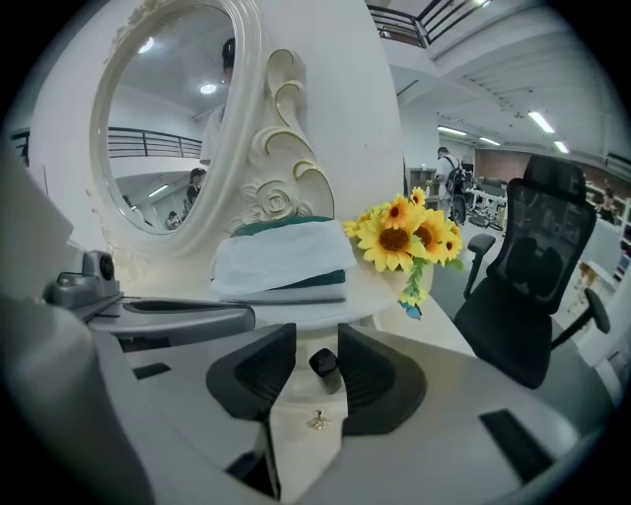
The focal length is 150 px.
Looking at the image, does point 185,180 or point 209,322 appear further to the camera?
point 185,180

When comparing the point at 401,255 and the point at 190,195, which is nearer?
the point at 401,255

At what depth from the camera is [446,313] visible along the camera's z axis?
0.21 meters

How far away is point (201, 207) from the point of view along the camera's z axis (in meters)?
0.19

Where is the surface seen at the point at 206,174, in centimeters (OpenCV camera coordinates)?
(-16.1, -11.4, 17.4)

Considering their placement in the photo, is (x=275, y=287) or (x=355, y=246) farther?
(x=355, y=246)

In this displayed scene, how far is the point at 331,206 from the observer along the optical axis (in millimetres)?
215

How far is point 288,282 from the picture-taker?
13.4 centimetres

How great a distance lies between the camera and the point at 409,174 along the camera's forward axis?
258.2 cm

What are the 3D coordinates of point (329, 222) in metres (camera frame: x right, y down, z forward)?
(0.013, -0.031, 0.153)

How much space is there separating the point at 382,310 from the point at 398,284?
41 mm

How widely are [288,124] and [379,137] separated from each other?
156 mm

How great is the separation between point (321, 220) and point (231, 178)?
0.483ft

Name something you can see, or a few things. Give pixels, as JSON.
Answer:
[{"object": "small black lipstick", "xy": [324, 365]}, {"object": "brass knob", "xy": [318, 419]}]

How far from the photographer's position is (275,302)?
0.510 feet

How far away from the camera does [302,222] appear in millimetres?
162

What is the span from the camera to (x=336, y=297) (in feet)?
0.47

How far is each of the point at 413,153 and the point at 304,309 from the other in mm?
3723
